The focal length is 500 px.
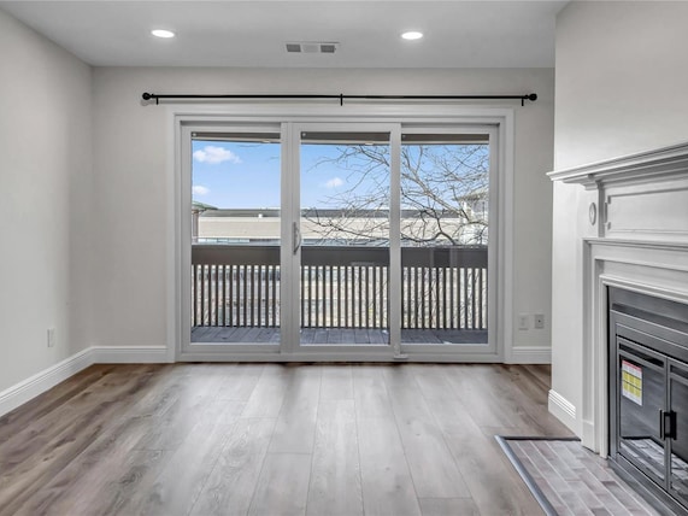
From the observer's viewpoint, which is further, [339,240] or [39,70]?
[339,240]

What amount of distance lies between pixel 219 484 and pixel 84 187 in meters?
2.90

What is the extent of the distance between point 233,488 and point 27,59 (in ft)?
9.99

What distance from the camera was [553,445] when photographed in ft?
8.55

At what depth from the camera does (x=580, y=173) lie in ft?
7.94

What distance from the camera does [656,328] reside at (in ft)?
6.78

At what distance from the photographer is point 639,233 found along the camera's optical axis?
2154 millimetres

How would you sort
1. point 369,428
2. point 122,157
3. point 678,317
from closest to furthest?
point 678,317, point 369,428, point 122,157

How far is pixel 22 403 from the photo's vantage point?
325 centimetres

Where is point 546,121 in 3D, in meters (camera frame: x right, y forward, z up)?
(1.68, 4.18, 1.14)

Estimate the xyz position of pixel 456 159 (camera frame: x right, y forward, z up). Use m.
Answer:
(0.96, 4.32, 0.84)

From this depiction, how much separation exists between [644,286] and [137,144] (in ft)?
12.4

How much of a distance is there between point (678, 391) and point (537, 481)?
701 mm

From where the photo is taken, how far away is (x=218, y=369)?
405 centimetres

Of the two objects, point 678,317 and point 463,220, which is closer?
point 678,317

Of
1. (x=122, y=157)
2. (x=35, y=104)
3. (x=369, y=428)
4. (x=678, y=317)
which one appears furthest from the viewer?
(x=122, y=157)

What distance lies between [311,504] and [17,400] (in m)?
2.27

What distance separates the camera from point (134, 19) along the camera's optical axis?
325cm

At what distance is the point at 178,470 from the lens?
2.32 metres

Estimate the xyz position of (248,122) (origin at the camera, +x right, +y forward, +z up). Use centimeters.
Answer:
(-80, 426, 115)

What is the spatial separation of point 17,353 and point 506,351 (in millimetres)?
3616

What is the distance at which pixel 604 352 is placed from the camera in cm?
247

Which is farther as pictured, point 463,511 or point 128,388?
point 128,388
